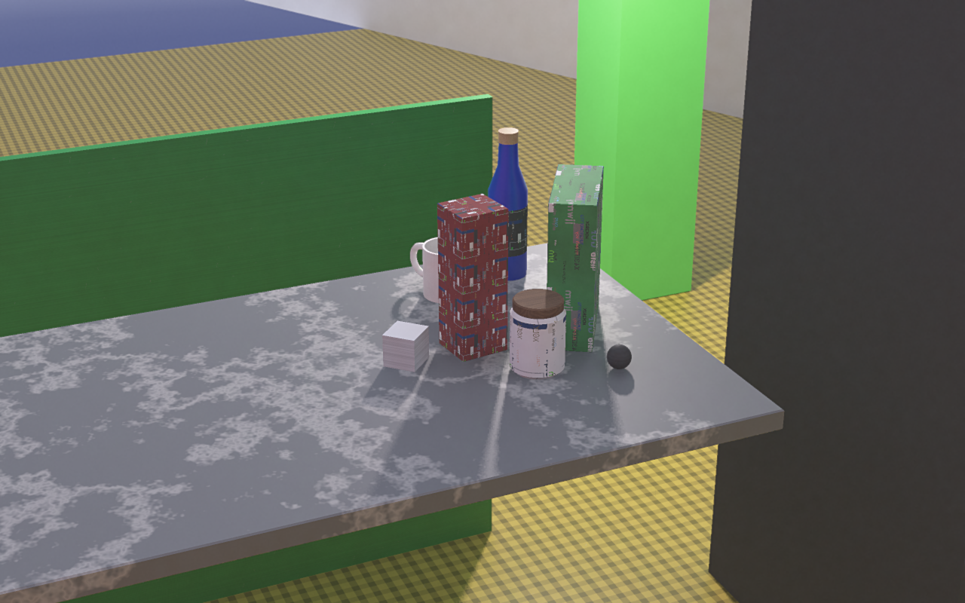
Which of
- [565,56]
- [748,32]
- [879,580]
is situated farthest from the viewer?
[565,56]

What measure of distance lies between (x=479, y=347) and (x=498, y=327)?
38 mm

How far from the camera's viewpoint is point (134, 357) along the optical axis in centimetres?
201.1

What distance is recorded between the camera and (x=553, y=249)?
196.7 centimetres

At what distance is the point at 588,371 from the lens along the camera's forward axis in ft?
6.466

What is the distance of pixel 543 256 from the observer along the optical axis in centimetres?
233.3

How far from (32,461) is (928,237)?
4.096ft

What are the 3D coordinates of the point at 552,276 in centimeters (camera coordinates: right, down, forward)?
(9.4, -3.4, 198.3)

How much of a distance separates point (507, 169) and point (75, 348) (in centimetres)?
67.5

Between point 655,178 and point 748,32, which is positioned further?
point 748,32

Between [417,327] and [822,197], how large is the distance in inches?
28.33

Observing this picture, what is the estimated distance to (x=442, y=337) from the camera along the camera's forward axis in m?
2.036

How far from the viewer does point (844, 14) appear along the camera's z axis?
2.164 metres

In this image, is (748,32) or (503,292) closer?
(503,292)

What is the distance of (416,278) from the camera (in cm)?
225.5

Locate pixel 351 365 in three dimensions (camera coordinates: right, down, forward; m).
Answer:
(-0.178, 0.088, 1.988)

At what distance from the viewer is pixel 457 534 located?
115.83 inches
